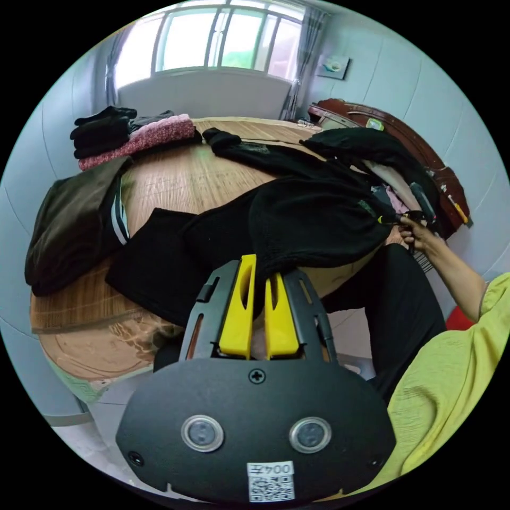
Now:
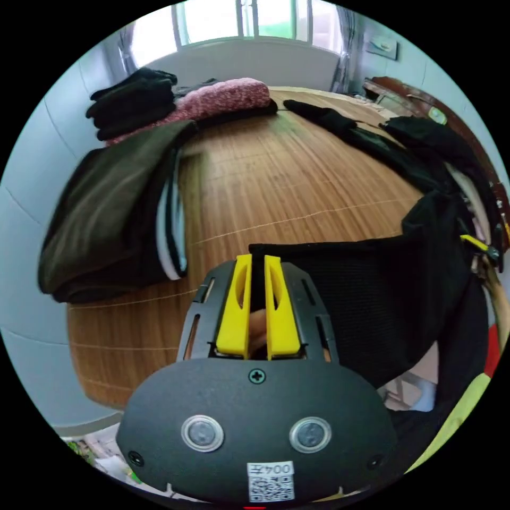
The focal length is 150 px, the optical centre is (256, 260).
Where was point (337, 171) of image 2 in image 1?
[217, 176]
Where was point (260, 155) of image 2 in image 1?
[169, 172]
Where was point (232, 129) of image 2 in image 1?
[162, 156]
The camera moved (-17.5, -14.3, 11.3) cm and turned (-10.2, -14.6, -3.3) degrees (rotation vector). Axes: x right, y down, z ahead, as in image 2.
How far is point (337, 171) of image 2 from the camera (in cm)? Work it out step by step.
In image 1: (217, 176)
Lens distortion: too large to triangulate
Depth ~ 26.3 cm
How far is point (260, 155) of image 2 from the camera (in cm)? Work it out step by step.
In image 1: (169, 172)
Lens distortion: too large to triangulate
Depth ~ 28.5 cm
